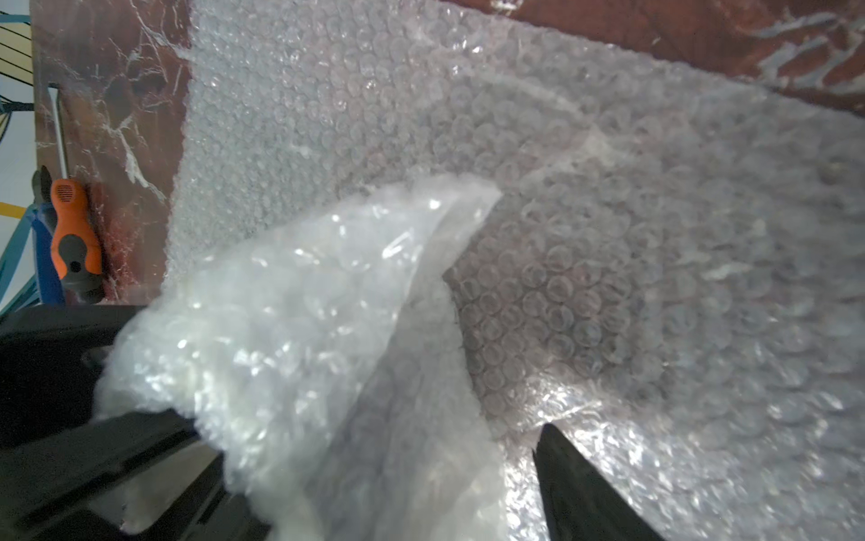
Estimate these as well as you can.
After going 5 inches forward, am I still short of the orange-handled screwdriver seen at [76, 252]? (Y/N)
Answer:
Y
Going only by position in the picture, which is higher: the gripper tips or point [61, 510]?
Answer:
the gripper tips
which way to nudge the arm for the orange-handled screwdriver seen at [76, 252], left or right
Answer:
left
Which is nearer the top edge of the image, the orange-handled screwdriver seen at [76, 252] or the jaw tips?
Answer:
the orange-handled screwdriver seen at [76, 252]
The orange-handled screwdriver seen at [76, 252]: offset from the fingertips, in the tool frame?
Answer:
left by 12.8 inches, down by 1.1 inches, forward by 7.5 inches
